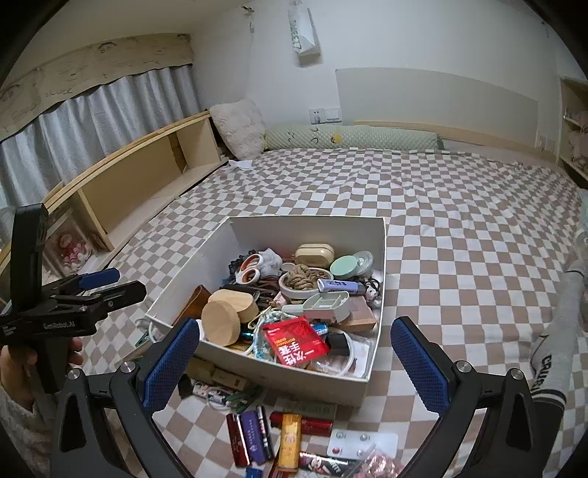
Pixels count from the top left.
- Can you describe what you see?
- I see an open box full of assorted small items on a checked bed cover, with more items lying in front of it, my black gripper fingers at the edges, and another gripper held in a hand on the left.
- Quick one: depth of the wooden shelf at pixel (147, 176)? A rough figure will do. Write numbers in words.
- eight hundred eighty millimetres
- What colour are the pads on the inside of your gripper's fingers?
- Dark blue
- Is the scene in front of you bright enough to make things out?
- Yes, the room is well lit and most things are easy to make out.
